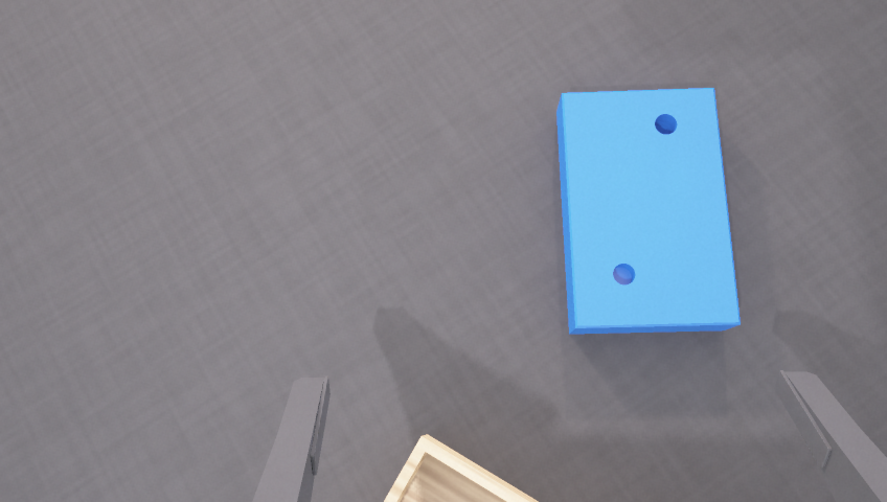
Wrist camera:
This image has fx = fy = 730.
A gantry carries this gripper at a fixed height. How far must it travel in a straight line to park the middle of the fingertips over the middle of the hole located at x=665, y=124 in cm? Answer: 8 cm
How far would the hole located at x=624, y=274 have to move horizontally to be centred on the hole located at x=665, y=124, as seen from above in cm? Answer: 4 cm
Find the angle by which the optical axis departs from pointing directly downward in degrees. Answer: 13 degrees
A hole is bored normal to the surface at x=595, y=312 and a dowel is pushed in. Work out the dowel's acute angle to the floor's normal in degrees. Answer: 0 degrees
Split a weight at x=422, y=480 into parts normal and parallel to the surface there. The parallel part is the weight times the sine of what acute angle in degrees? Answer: 0 degrees
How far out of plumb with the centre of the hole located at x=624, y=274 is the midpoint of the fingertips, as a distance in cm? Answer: 3 cm
